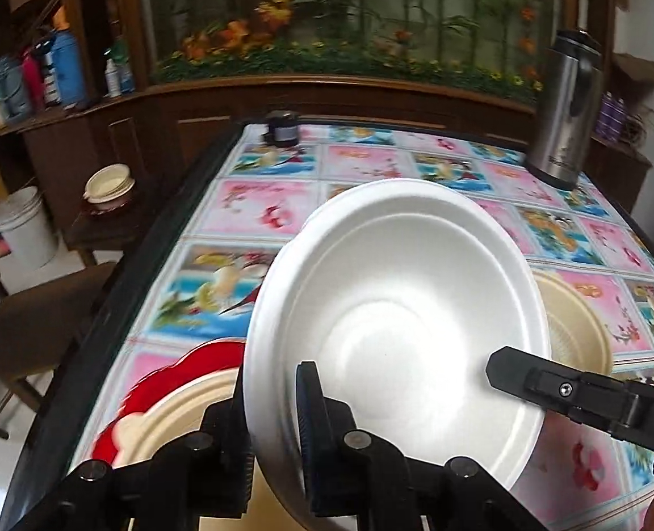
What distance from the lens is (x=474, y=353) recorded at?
148 millimetres

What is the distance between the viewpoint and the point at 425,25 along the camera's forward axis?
3.655 ft

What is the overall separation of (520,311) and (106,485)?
0.527 feet

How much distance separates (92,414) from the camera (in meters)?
0.202

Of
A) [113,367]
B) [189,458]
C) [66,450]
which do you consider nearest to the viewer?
[189,458]

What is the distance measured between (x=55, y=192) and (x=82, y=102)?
0.454 meters

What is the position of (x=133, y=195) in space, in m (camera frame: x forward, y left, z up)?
(0.931, 0.579, 0.221)

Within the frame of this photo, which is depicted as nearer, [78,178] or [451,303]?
[451,303]

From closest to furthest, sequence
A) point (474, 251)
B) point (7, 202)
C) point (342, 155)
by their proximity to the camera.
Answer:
point (474, 251), point (342, 155), point (7, 202)

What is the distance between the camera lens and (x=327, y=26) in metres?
1.118

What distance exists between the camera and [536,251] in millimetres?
395

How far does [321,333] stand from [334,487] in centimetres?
6.6

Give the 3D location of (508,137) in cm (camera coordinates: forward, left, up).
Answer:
(129.9, -80.3, 55.3)

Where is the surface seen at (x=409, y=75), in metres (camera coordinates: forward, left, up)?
(1.215, -0.346, 0.747)

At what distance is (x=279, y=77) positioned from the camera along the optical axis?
3.851ft

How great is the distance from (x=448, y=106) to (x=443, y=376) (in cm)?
136.0

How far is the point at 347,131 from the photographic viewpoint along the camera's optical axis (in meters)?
0.646

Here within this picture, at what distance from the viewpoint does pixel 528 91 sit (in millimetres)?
1205

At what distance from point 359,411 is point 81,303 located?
2.472 ft

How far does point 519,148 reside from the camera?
2.281ft

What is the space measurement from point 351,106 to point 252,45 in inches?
17.75

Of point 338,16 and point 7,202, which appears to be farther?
point 7,202

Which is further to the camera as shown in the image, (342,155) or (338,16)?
(338,16)
